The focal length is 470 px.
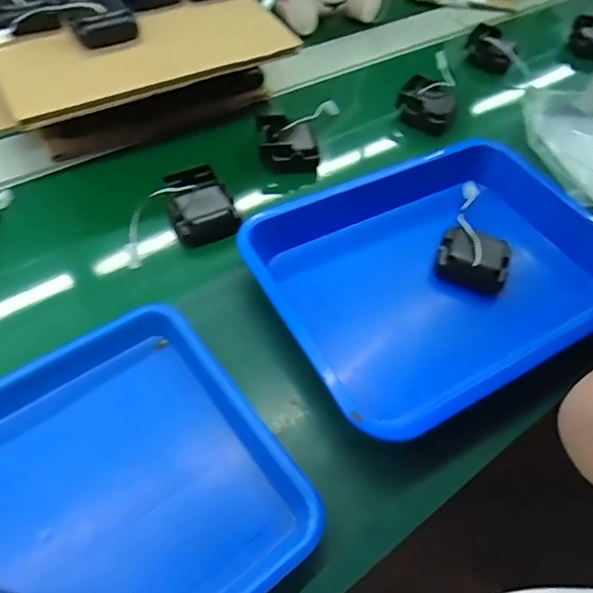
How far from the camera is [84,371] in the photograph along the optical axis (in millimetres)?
413

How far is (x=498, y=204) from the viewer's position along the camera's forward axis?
1.922 ft

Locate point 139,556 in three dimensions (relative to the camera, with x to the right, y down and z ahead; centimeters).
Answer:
(-11.6, 19.1, 34.5)

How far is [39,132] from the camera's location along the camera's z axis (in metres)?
0.577

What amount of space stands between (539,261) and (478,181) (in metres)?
0.128

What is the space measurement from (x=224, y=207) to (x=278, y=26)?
0.257 metres

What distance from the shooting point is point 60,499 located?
0.365m

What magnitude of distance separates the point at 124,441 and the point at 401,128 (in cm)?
57.7

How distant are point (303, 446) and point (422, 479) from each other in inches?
4.09

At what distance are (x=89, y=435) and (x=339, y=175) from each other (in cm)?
41.9

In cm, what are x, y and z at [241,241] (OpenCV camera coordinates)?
(-5.4, -5.4, 45.7)

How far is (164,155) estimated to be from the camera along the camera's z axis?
76.1 cm

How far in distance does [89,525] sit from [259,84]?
1.916 ft

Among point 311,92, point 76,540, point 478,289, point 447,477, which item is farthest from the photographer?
point 311,92

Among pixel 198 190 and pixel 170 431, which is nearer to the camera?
pixel 170 431

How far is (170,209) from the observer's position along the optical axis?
0.531 m

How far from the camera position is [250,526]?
13.62 inches

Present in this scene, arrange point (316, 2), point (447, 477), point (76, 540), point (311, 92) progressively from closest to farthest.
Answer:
1. point (76, 540)
2. point (447, 477)
3. point (316, 2)
4. point (311, 92)

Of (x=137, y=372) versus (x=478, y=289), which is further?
(x=478, y=289)

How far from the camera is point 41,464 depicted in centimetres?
37.6

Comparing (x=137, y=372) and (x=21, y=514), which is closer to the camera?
(x=21, y=514)

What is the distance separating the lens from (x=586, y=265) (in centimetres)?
51.9

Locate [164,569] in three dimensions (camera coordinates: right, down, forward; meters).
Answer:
(-0.095, 0.197, 0.338)
